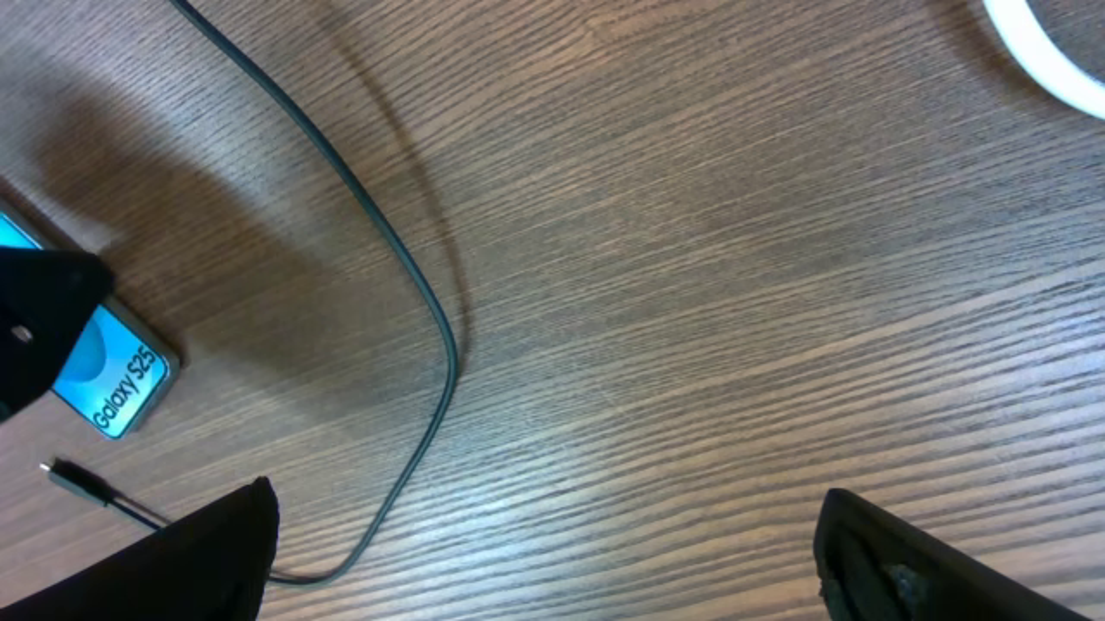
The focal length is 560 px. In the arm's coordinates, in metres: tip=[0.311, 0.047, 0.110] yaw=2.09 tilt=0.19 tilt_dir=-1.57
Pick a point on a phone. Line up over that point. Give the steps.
Phone: at (121, 368)
Going straight down, the gripper lands at: (602, 296)
Gap right in the picture ≈ -0.214 m
Gap up in the picture ≈ -0.045 m
Picture right, in the arm's axes = (cos(yaw), sin(yaw)) = (cos(2.09), sin(2.09)) = (-0.496, 0.868)
Picture up, in the arm's axes = (-sin(yaw), cos(yaw)) = (-0.868, -0.496)
Move = gap right · picture right + gap up · picture up = -0.214 · (-0.496, 0.868) + (-0.045) · (-0.868, -0.496) = (0.145, -0.163) m
Goal = tip + move = (0.311, 0.047) + (0.145, -0.163) = (0.456, -0.116) m
Length of the move = √(0.145² + (-0.163)²) = 0.218 m
Lined up already (within 0.02 m)? 0.218 ≥ 0.02, so no
